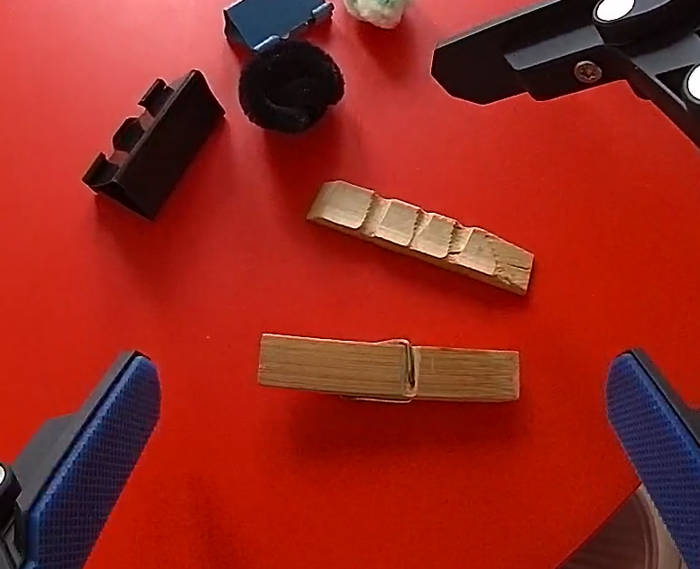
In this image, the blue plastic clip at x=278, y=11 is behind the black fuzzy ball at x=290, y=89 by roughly 2.1 centimeters.
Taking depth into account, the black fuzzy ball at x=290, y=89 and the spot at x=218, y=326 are 6.5 centimeters apart.
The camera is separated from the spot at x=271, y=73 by 13.9 centimeters.
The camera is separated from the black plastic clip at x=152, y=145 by 13.8 centimeters.
